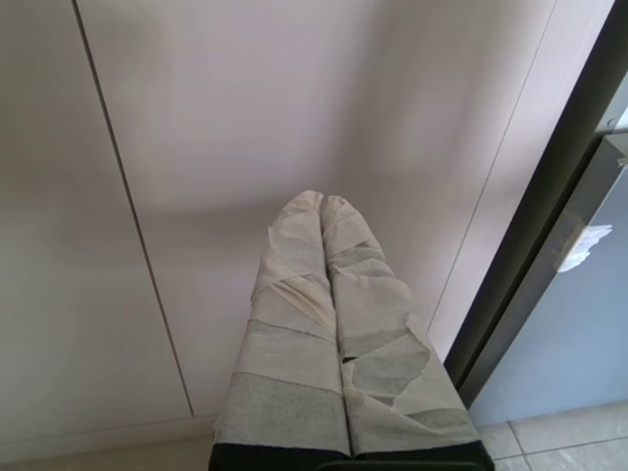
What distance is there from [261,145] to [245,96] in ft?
0.223

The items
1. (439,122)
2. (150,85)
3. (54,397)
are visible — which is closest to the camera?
(150,85)

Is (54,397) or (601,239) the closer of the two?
(601,239)

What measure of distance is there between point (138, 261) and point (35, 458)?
687 millimetres

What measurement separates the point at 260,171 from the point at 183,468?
0.777 m

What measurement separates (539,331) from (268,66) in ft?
2.118

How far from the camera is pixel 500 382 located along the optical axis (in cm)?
101.2

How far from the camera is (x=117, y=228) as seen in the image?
62.5 cm

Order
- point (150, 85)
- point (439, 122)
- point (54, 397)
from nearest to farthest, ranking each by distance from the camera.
point (150, 85), point (439, 122), point (54, 397)

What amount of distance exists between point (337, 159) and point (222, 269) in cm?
23.5

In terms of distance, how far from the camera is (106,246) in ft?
2.112

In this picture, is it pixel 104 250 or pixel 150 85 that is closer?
pixel 150 85

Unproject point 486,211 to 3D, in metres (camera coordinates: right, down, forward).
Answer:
(0.244, -0.035, 0.761)

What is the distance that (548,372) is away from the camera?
102.1cm

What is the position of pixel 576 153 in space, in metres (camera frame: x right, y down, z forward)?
(0.333, -0.105, 0.689)

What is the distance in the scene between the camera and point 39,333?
0.745 metres

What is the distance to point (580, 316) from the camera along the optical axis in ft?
2.863

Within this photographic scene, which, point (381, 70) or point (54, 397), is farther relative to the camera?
point (54, 397)

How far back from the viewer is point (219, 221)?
2.153ft

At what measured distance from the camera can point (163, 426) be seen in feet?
3.484

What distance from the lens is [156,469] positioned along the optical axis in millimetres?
1080

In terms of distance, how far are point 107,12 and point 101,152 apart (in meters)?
0.154

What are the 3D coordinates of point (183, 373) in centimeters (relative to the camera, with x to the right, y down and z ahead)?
(-23.6, 24.8, 92.0)
